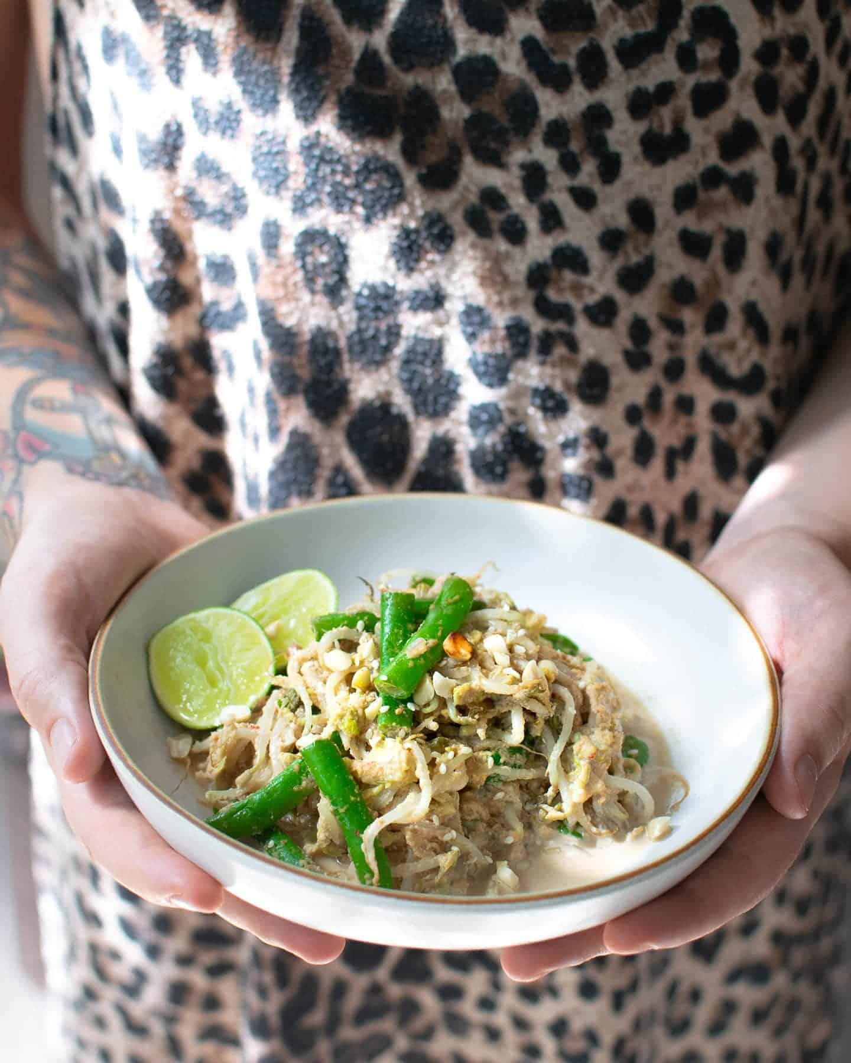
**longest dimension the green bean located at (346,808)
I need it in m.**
roughly 0.048 m

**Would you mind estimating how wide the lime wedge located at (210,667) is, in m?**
roughly 0.041 m

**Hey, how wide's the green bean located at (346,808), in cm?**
roughly 0.9 cm

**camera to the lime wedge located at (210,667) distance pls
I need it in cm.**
roughly 48.2 cm

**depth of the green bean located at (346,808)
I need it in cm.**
roughly 43.6 cm

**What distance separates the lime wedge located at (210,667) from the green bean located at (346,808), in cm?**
roughly 7.5 cm

